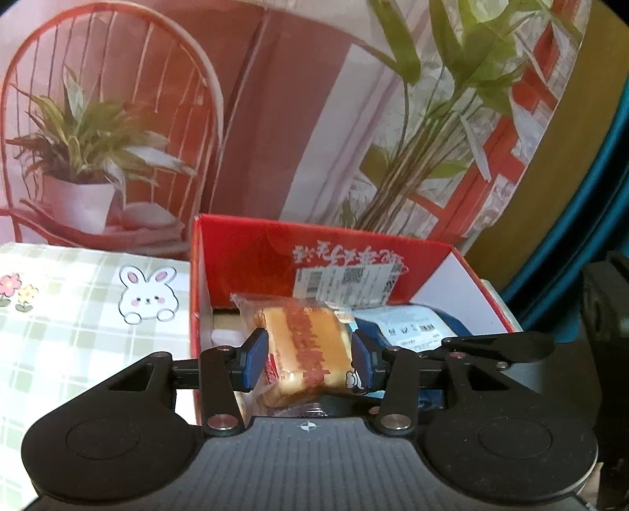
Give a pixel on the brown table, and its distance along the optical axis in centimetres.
No brown table visible
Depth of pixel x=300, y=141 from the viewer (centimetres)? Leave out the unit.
37.0
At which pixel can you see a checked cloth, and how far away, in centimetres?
x=79, y=315, 24.0 cm
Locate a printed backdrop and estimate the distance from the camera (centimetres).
x=275, y=118, 33.6 cm
